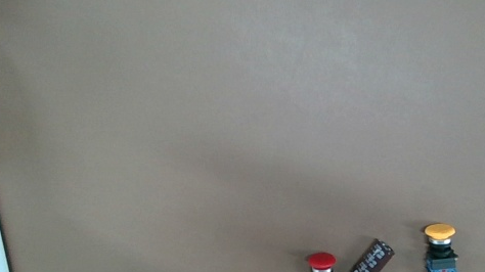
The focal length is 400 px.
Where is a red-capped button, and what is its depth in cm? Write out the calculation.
Location: (321, 261)
Edge pixels: (308, 260), (335, 260)
Size in pixels = 335 - 308 = 27 px
Actual size ≈ 3.6 cm
Distance = focal length · actual size / size in pixels = 400 · 3.6 / 27 = 53.3 cm
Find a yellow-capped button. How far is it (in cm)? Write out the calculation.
Location: (440, 230)
Edge pixels: (424, 231), (455, 231)
Size in pixels = 455 - 424 = 31 px
Actual size ≈ 4.0 cm
Distance = focal length · actual size / size in pixels = 400 · 4.0 / 31 = 51.6 cm
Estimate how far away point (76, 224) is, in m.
0.578
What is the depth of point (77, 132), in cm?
55.6
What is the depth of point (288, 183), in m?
0.553
